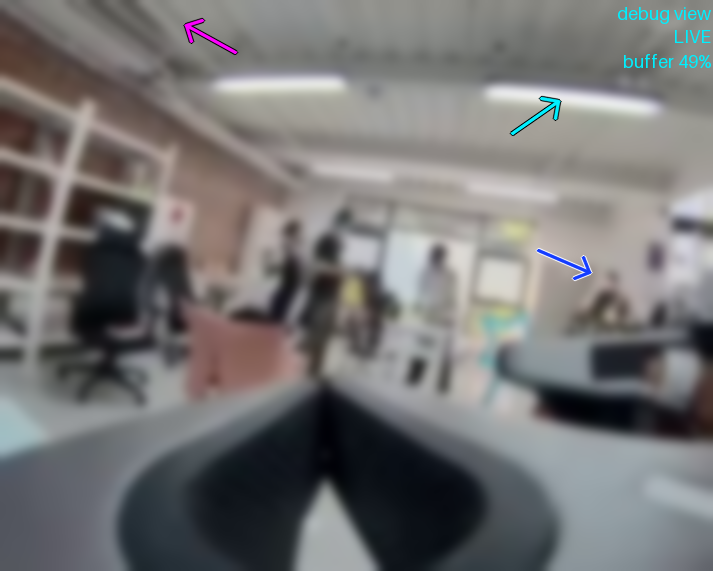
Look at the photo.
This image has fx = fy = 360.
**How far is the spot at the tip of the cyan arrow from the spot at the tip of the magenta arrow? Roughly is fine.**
about 2.8 metres

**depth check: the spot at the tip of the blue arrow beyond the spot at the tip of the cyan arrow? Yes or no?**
yes

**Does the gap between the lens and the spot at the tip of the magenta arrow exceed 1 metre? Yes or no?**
yes

